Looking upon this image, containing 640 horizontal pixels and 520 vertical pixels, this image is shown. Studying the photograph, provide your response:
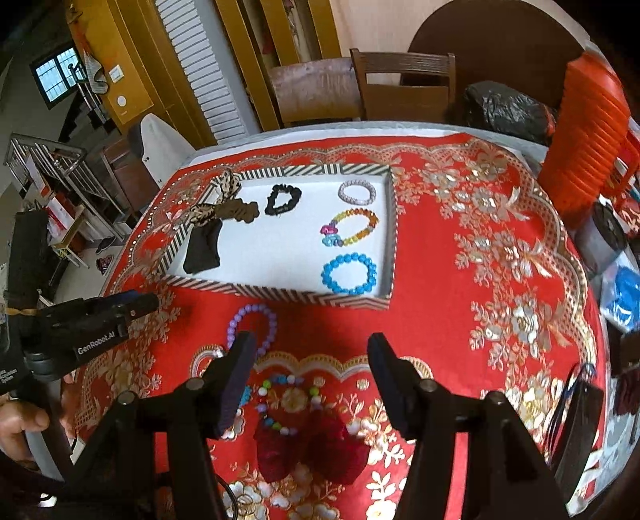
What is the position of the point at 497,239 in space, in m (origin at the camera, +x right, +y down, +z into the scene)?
(0.271, -0.049, 0.272)

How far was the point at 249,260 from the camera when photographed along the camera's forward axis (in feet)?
1.103

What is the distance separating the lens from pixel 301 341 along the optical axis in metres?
0.261

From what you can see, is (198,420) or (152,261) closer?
(198,420)

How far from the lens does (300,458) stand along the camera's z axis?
7.29 inches

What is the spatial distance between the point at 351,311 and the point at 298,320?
2.36 inches

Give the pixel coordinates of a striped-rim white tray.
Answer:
(280, 294)

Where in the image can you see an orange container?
(588, 132)

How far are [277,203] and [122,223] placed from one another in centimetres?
224.3

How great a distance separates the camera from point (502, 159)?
0.308 meters

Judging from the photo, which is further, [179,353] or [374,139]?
[374,139]

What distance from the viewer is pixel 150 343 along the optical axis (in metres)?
0.297

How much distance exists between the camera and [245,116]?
1014mm

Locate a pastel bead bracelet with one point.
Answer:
(280, 404)

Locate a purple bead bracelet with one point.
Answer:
(252,326)

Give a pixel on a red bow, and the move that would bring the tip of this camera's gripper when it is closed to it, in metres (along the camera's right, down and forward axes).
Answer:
[312, 448], offset (0.002, 0.126, 0.056)

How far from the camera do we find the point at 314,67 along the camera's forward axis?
27.55 inches

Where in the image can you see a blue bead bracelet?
(349,273)

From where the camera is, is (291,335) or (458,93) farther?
(458,93)

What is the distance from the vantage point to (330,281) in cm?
28.8

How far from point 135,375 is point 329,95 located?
1.060 metres

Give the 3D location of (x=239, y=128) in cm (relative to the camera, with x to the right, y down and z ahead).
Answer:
(-34.8, -71.9, 102.8)

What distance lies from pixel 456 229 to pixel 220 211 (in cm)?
36.3
